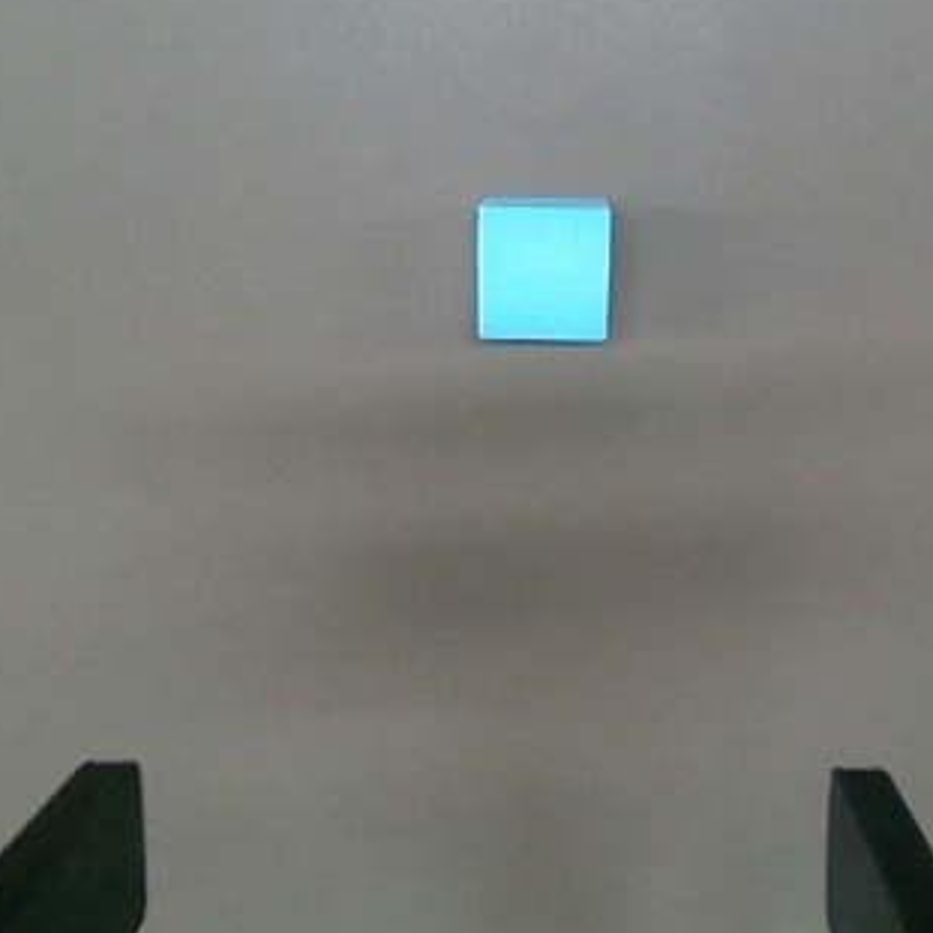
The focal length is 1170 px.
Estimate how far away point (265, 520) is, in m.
0.62
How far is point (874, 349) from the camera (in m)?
0.60
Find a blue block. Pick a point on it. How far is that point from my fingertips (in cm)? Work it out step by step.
Where the fingertips would meet: pixel (491, 791), depth ≈ 16.4 cm
Blue block: pixel (544, 250), depth ≈ 53.0 cm
Forward = object depth - fingertip depth = 53.0 - 16.4 = 36.6 cm
Right of the fingertips ≈ 0.1 cm
Down from the fingertips ≈ -10.8 cm
Distance = sqrt(forward^2 + right^2 + down^2) = sqrt(36.6^2 + 0.1^2 + (-10.8)^2) = 38.2 cm
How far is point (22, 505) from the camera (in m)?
0.62
